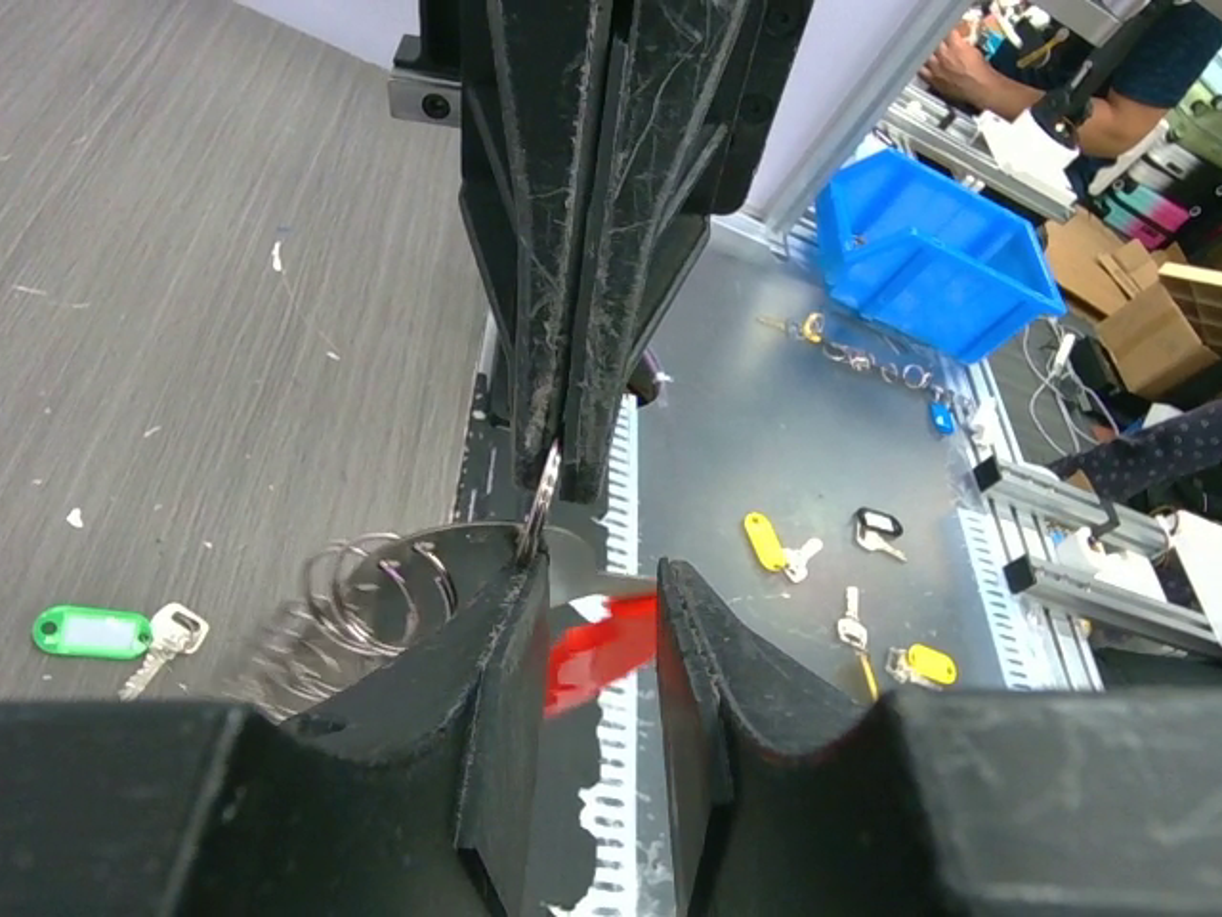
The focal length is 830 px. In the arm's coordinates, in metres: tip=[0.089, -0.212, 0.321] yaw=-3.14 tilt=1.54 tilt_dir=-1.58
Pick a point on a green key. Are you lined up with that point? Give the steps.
Green key: at (73, 631)
Where the gripper would land if it went straight down: (306, 884)
Gap right in the picture ≈ -0.128 m
Gap up in the picture ≈ 0.093 m
Picture right, in the arm's axes = (cos(yaw), sin(yaw)) = (cos(-3.14), sin(-3.14)) = (-1.000, -0.002)
Picture up, in the arm's axes = (-sin(yaw), cos(yaw)) = (0.002, -1.000)
Move = gap right · picture right + gap up · picture up = -0.128 · (-1.000, -0.002) + 0.093 · (0.002, -1.000) = (0.128, -0.093) m
Target = tip + move = (0.089, -0.212) + (0.128, -0.093) = (0.217, -0.305) m
Length of the move = √(0.128² + (-0.093)²) = 0.158 m
Lined up (within 0.02 m)? 0.158 ≥ 0.02, so no
